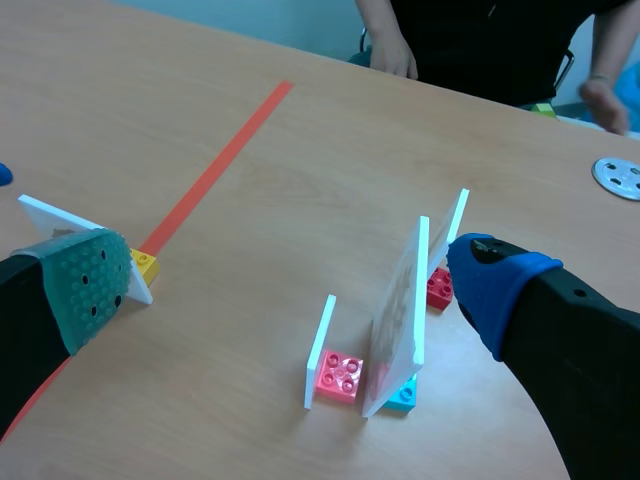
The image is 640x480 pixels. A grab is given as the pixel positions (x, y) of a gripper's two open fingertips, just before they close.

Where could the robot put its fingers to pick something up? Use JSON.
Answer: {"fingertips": [[303, 335], [339, 345]]}

